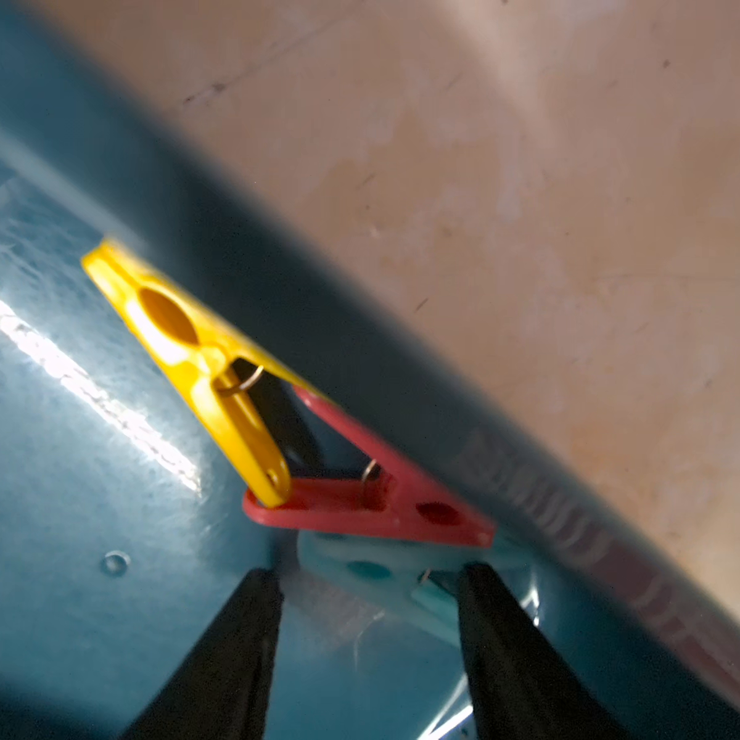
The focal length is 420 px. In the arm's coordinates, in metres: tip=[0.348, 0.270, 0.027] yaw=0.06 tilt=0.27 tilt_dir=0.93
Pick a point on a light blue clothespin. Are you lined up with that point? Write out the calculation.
Light blue clothespin: pixel (364, 571)
Going straight down, the gripper lands at: (360, 582)
Error right in the image ≈ 0.001 m
Error up in the image ≈ 0.003 m
Image right, in the arm's axes = (cos(yaw), sin(yaw)) = (cos(0.06), sin(0.06)) = (0.998, 0.060)
Image up, in the arm's axes = (-sin(yaw), cos(yaw)) = (-0.060, 0.998)
Move = error right × image right + error up × image up = 0.001 × (0.998, 0.060) + 0.003 × (-0.060, 0.998) = (0.001, 0.003) m
Goal = tip + move = (0.348, 0.270) + (0.001, 0.003) = (0.349, 0.273) m
Distance to move = √(0.001² + 0.003²) = 0.003 m
Lined up (within 0.02 m)? 0.003 < 0.02, so yes
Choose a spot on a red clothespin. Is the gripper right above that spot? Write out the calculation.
Red clothespin: pixel (377, 505)
Going straight down, the gripper lands at: (360, 582)
Error right in the image ≈ 0.002 m
Error up in the image ≈ 0.022 m
Image right, in the arm's axes = (cos(yaw), sin(yaw)) = (cos(0.06), sin(0.06)) = (0.998, 0.060)
Image up, in the arm's axes = (-sin(yaw), cos(yaw)) = (-0.060, 0.998)
Move = error right × image right + error up × image up = 0.002 × (0.998, 0.060) + 0.022 × (-0.060, 0.998) = (0.001, 0.022) m
Goal = tip + move = (0.348, 0.270) + (0.001, 0.022) = (0.349, 0.292) m
Distance to move = √(0.001² + 0.022²) = 0.022 m
Lined up (within 0.02 m)? 0.022 ≥ 0.02, so no
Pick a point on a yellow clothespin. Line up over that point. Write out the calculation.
Yellow clothespin: pixel (184, 346)
Going straight down, the gripper lands at: (360, 582)
Error right in the image ≈ -0.034 m
Error up in the image ≈ 0.057 m
Image right, in the arm's axes = (cos(yaw), sin(yaw)) = (cos(0.06), sin(0.06)) = (0.998, 0.060)
Image up, in the arm's axes = (-sin(yaw), cos(yaw)) = (-0.060, 0.998)
Move = error right × image right + error up × image up = -0.034 × (0.998, 0.060) + 0.057 × (-0.060, 0.998) = (-0.037, 0.055) m
Goal = tip + move = (0.348, 0.270) + (-0.037, 0.055) = (0.311, 0.325) m
Distance to move = √((-0.037)² + 0.055²) = 0.066 m
Lined up before the move (within 0.02 m)? 0.066 ≥ 0.02, so no
